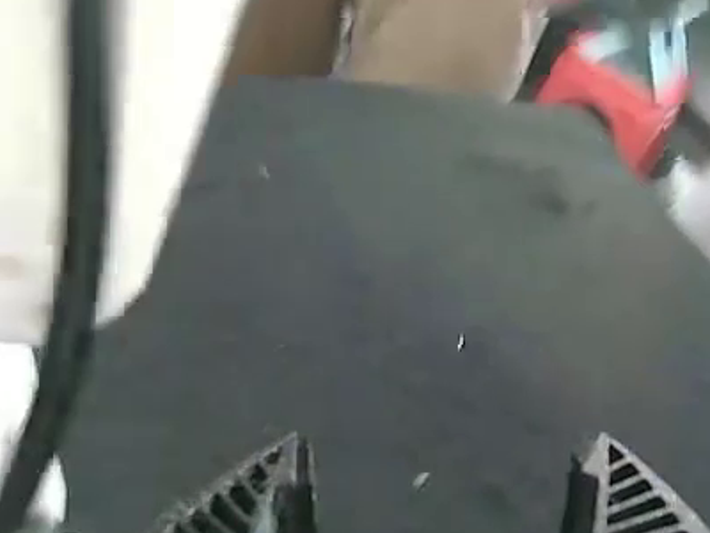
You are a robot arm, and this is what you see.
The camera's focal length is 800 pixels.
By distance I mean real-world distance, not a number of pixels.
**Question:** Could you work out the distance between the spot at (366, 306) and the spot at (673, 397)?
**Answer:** approx. 193 millimetres

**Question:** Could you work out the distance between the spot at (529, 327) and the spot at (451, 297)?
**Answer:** approx. 52 millimetres

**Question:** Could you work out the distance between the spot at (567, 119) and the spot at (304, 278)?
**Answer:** approx. 367 millimetres

